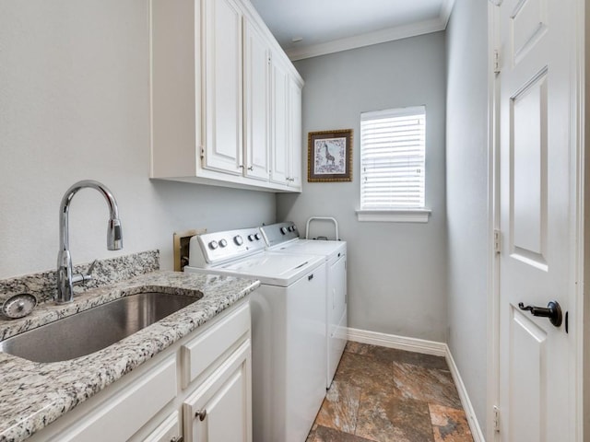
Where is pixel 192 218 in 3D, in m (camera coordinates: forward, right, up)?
(1.70, -0.62, 0.01)

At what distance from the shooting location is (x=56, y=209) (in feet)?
3.35

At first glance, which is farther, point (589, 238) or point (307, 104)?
point (307, 104)

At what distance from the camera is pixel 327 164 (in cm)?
269

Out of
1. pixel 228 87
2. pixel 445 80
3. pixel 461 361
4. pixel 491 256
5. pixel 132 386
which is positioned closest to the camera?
pixel 132 386

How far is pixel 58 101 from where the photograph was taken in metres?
1.03

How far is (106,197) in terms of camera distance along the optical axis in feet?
2.91

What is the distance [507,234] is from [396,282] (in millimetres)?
1463

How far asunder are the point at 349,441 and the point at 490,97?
6.14 ft

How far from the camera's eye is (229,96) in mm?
1511

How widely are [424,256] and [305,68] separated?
2098 mm

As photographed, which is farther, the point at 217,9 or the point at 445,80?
the point at 445,80

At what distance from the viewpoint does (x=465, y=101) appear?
170 centimetres

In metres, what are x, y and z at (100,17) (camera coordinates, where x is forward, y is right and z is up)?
(1.17, -0.81, 0.85)

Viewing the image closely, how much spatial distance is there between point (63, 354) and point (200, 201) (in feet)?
3.48

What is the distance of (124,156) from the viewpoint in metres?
1.27

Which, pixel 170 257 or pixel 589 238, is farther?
pixel 170 257

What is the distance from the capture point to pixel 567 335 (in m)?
0.74

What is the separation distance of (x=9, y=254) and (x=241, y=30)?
1518 millimetres

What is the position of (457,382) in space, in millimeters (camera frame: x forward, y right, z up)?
(1932, 1120, -1113)

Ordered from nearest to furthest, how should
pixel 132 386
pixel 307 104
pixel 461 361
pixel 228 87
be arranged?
pixel 132 386
pixel 228 87
pixel 461 361
pixel 307 104

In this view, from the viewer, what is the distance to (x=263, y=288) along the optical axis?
1338 millimetres

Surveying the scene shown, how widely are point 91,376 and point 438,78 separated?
2.84 metres
